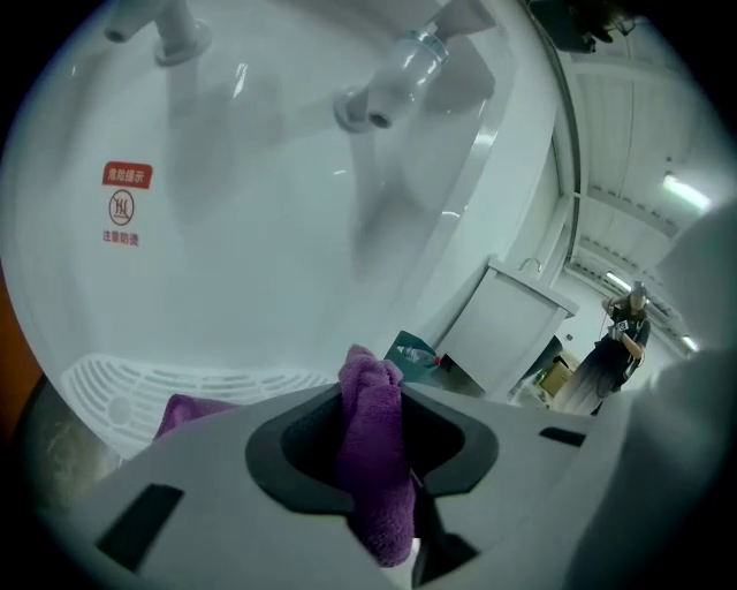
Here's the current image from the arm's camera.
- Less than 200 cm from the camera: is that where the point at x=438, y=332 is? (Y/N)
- Y.
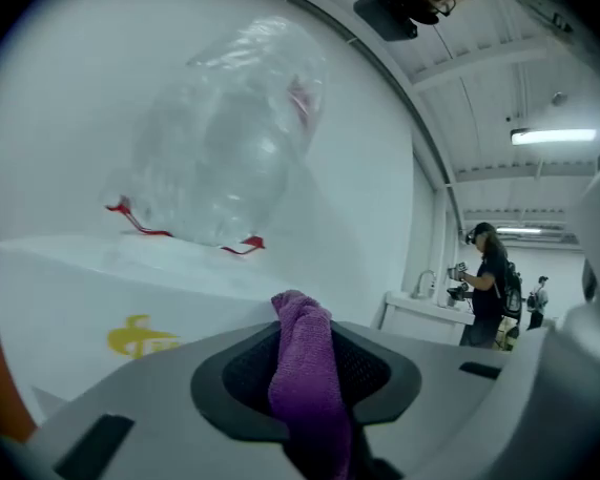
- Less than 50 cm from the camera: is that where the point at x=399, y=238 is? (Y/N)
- N.
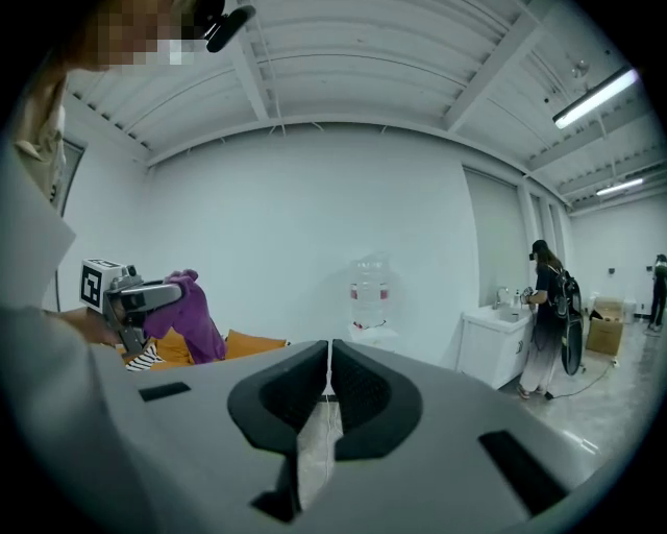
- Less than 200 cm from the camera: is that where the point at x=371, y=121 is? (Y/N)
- Y.
